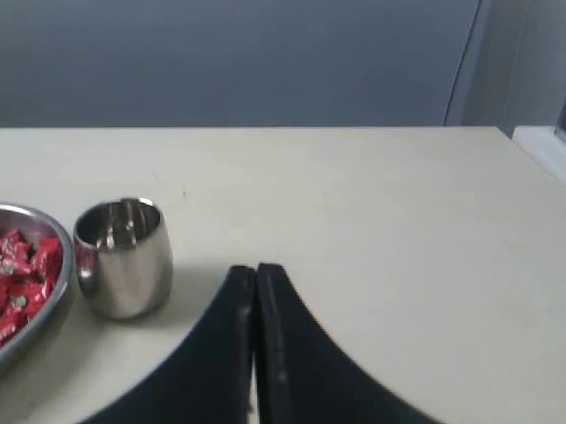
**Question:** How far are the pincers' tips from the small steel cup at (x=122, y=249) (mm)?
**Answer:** 245mm

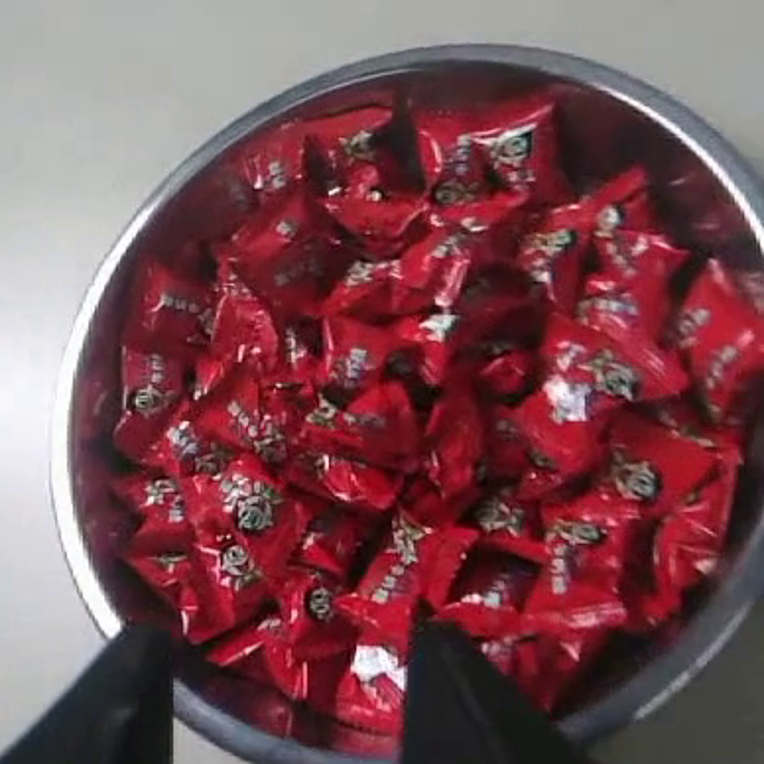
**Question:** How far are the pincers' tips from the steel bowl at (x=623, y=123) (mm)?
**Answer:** 241mm

